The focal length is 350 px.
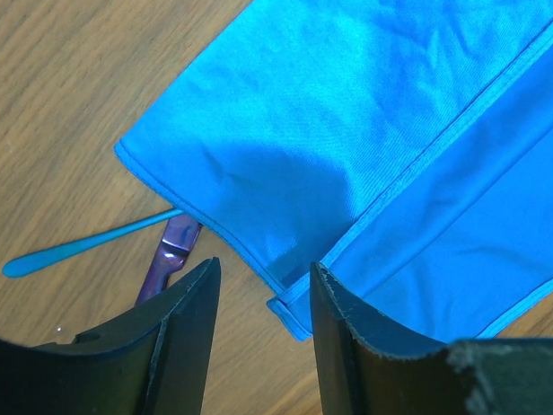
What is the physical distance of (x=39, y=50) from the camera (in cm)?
19.0

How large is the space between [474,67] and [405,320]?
16.1cm

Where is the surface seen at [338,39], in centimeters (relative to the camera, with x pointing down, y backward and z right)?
(-9.1, -18.8, 3.4)

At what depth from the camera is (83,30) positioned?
0.620ft

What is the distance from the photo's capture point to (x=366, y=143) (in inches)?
7.77

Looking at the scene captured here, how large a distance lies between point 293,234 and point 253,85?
8.8cm

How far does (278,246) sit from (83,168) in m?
0.123

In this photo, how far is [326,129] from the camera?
0.194 meters

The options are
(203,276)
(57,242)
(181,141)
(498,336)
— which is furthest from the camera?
(498,336)

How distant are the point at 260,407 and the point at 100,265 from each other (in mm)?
147

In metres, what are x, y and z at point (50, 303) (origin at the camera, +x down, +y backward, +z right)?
(0.061, -0.223, -0.144)

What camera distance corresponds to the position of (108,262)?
0.715 ft

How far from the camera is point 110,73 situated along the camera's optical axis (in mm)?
194

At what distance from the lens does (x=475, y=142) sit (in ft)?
0.658

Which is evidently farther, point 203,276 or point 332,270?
point 332,270

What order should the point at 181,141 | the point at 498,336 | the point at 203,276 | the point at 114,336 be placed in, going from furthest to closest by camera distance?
the point at 498,336 > the point at 181,141 > the point at 203,276 > the point at 114,336

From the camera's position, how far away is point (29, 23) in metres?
0.188

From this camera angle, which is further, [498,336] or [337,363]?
[498,336]

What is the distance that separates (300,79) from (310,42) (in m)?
0.020

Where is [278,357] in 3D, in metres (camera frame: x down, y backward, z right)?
(0.102, -0.237, 0.002)

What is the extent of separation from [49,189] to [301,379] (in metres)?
0.202

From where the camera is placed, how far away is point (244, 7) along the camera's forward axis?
18.8cm

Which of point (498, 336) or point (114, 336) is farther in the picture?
point (498, 336)
